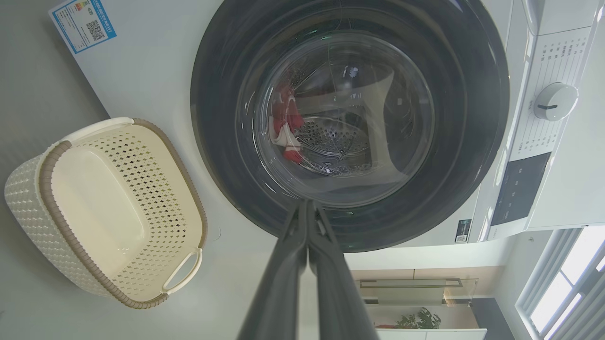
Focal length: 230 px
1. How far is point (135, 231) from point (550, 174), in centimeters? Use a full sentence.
Point (550, 174) lies at a distance from point (135, 231) of about 73 centimeters.
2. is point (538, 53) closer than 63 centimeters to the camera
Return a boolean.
True
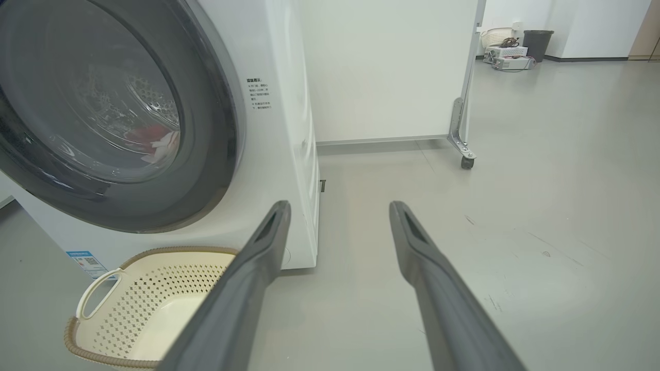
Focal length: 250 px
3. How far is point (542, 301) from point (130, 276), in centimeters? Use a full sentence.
Point (130, 276) lies at a distance from point (542, 301) of about 84 centimeters.
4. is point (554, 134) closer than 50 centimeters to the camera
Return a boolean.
False
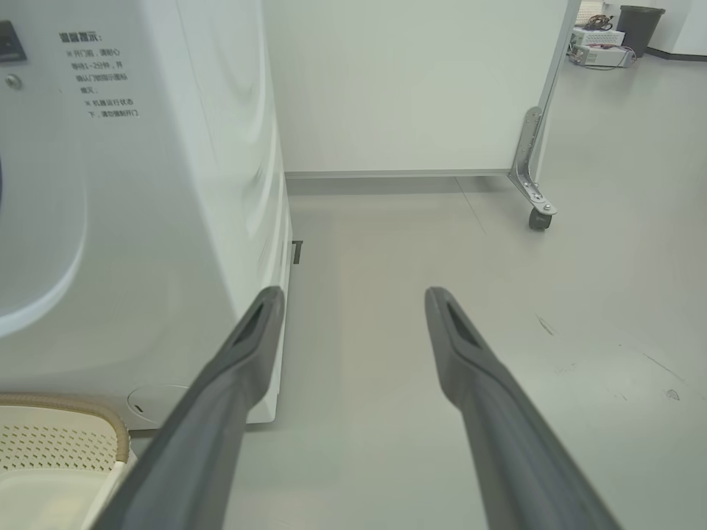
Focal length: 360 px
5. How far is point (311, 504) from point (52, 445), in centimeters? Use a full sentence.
Point (52, 445) lies at a distance from point (311, 504) of about 30 centimeters.
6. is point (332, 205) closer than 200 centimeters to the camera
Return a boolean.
True
